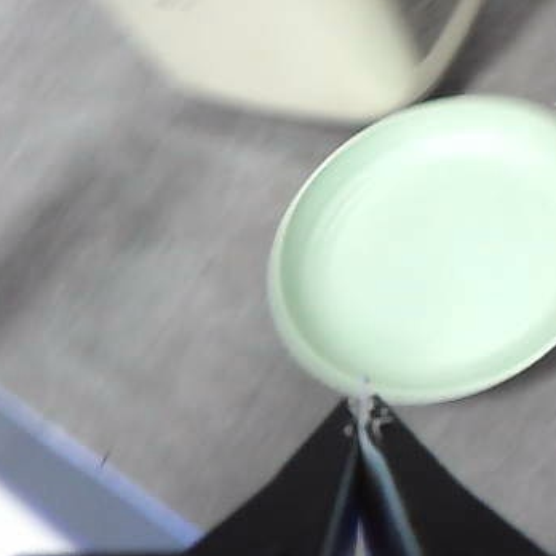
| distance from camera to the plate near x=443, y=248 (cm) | 42 |
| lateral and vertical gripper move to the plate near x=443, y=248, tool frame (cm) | 5 to the right, 6 down |
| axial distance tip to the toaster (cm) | 31 |
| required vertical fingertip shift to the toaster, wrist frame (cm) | 7 up |
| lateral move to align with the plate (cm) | 5 to the right |
